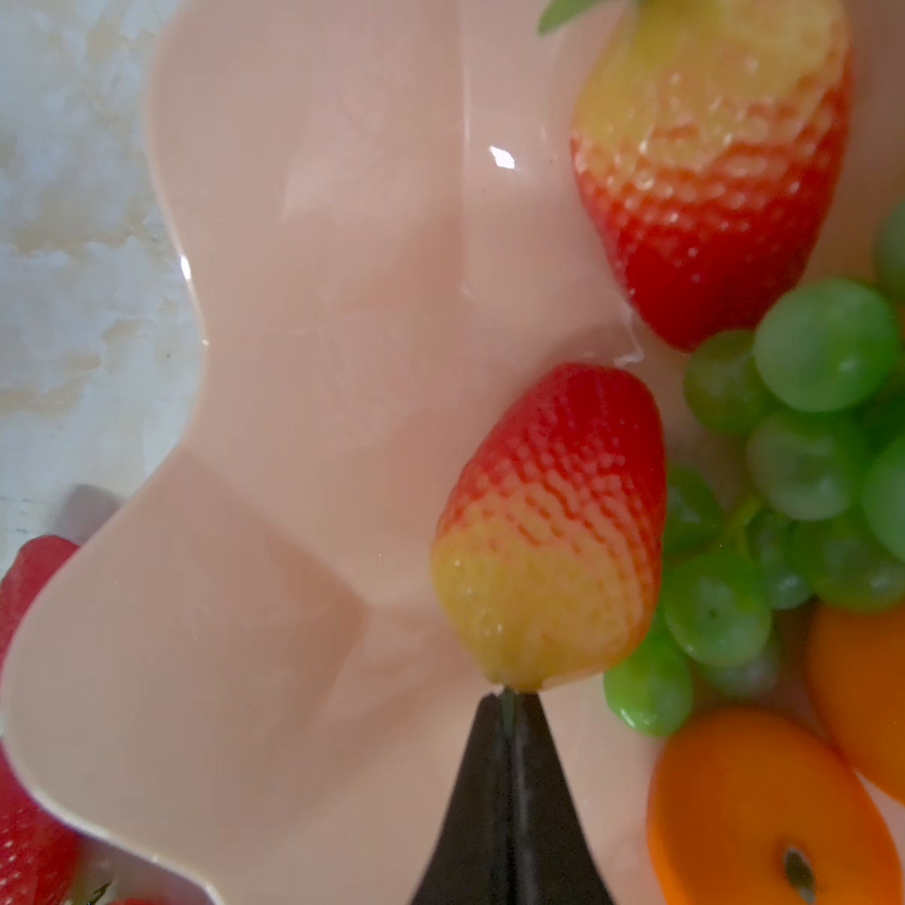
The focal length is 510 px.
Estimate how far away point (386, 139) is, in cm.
9.0
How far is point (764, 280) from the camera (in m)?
0.088
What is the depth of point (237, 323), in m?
0.091
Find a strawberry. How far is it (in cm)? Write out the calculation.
Location: (552, 523)
Endpoints: (440, 517), (660, 536)
Apparent size = sqrt((660 - 440)**2 + (536 - 517)**2) = 221 px
Actual size ~ 4.0 cm
Distance = focal length * actual size / apparent size = 510 * 4.0 / 221 = 9.2 cm
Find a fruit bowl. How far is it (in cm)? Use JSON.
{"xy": [245, 686], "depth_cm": 9.8}
